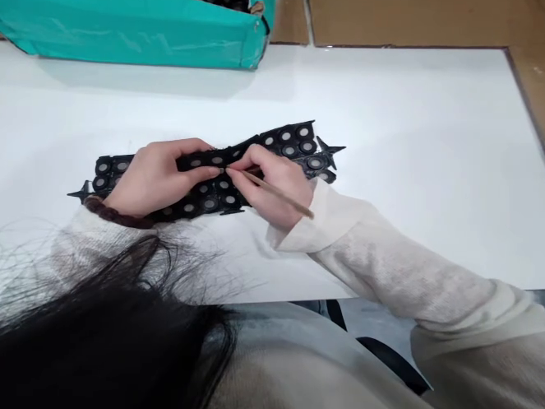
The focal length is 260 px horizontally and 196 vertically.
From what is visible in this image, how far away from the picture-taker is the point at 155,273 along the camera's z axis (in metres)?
0.247

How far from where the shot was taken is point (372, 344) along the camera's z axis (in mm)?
500

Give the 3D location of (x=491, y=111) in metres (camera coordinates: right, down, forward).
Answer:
(0.276, -0.158, 0.355)

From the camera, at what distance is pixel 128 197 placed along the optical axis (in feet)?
0.652

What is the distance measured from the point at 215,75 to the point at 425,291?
37.8 cm

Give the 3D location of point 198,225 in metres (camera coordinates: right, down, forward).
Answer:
(-0.080, 0.029, 0.270)

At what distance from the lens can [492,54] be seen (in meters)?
0.382

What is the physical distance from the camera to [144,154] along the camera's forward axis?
0.210 metres

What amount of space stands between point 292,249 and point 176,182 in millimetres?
134

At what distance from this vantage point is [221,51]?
0.272 meters

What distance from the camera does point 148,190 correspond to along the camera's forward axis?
0.202 m

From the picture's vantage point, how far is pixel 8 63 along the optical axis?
278 mm

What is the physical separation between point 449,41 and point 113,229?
517mm

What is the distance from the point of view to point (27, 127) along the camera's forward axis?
0.268 meters

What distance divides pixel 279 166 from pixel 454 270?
0.626ft

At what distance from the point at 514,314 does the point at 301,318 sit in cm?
24.9

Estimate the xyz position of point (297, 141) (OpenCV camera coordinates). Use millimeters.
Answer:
(26, -97, 298)

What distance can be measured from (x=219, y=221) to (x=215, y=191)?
0.044m
